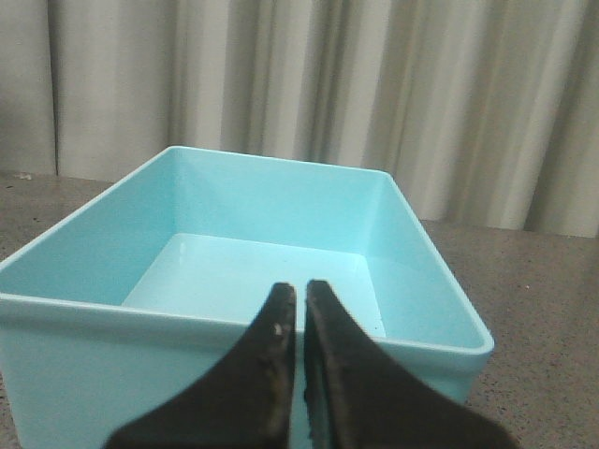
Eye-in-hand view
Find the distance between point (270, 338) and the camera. The camera is 8.2 cm from point (270, 338).
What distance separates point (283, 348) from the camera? 7.8 cm, roughly.
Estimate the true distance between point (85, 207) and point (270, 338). approx 27.1 cm
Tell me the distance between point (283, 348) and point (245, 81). About 60.5 cm, straight-line.
